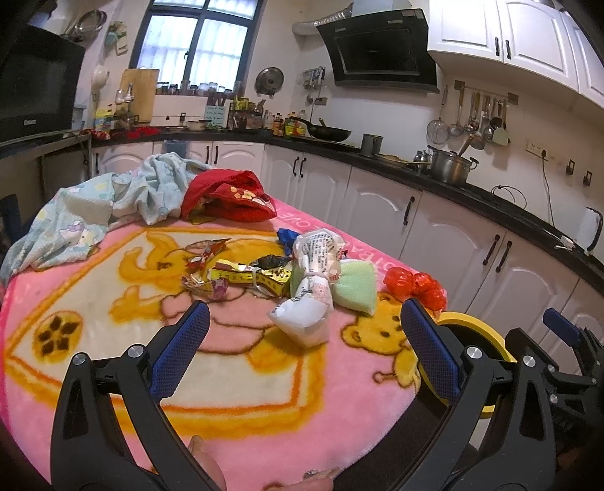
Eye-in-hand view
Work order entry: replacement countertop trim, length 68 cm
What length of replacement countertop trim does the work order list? The work order lists a length of 68 cm.
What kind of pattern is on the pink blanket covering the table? Cartoon animals
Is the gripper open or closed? Open
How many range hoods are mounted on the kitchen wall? There is one range hood.
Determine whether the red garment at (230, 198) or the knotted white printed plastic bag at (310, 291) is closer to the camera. knotted white printed plastic bag
